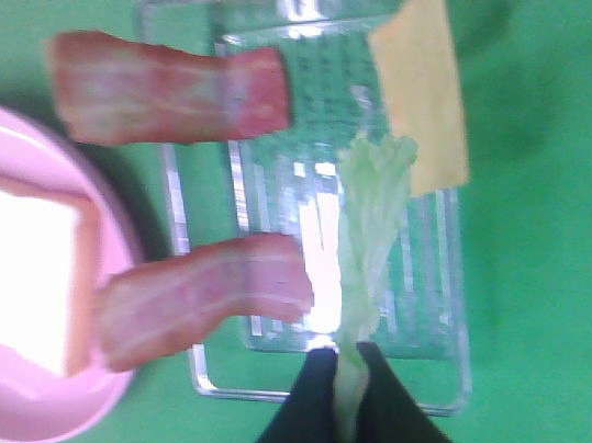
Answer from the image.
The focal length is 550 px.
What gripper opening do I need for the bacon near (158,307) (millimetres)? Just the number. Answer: 41
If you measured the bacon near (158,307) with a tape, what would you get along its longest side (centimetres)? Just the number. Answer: 10.7
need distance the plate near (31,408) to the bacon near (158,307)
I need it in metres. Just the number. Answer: 0.170
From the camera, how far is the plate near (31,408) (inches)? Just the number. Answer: 13.9
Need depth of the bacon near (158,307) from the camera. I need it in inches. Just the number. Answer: 9.9
